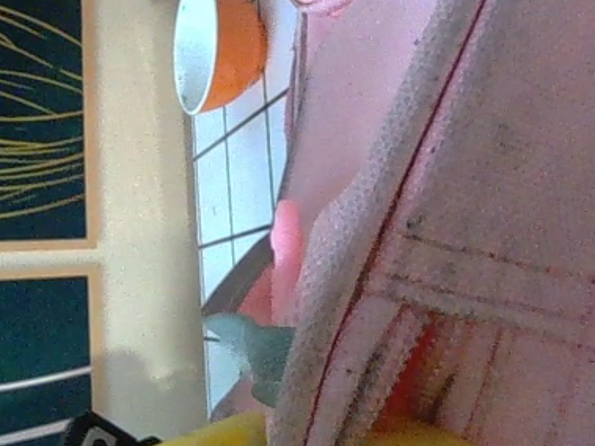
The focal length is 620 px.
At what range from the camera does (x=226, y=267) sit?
0.613 m

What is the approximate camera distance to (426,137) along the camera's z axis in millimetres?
76

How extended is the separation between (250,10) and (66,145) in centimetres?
34.1

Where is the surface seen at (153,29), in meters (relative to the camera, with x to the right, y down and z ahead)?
(-0.187, -0.251, 0.792)

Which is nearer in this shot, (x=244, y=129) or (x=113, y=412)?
(x=244, y=129)

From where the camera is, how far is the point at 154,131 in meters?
0.772

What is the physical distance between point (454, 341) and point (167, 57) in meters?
0.768

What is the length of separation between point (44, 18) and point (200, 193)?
29.7cm

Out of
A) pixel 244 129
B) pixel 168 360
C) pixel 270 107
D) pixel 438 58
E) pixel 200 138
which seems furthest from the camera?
pixel 168 360

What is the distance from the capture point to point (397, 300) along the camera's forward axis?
74mm

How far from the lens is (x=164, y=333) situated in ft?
2.445

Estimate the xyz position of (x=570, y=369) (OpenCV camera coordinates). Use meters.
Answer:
(0.038, 0.021, 0.088)

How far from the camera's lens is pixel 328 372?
74 mm

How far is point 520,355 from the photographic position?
0.086 metres

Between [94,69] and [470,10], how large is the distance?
0.747 meters

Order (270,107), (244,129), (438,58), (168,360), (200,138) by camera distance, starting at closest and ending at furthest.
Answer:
1. (438,58)
2. (270,107)
3. (244,129)
4. (200,138)
5. (168,360)

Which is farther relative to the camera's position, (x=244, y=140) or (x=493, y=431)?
(x=244, y=140)

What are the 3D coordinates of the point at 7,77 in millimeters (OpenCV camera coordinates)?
(-339, -169, 709)

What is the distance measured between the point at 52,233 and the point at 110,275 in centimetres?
8.2

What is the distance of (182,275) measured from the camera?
2.501 ft

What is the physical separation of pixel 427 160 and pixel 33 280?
0.698 m

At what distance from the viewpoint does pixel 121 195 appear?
74.6 cm

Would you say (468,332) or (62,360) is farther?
(62,360)
